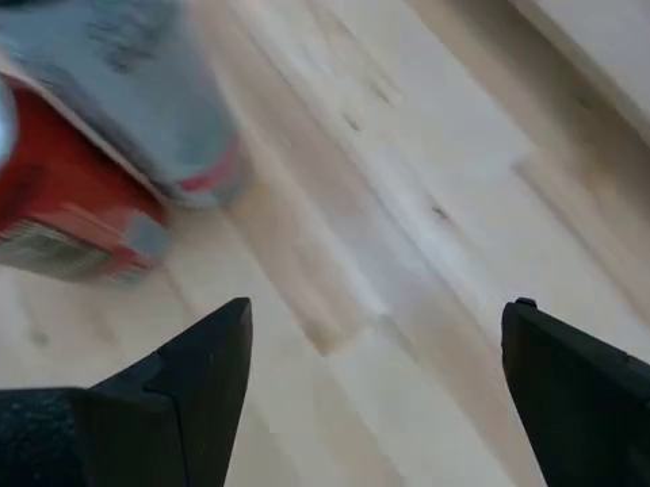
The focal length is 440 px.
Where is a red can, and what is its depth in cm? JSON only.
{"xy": [19, 200], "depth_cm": 14.3}
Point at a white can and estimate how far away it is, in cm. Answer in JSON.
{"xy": [107, 52], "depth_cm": 12.8}
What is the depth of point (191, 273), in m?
0.246
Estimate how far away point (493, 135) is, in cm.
26.4
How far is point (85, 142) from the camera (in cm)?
17.1
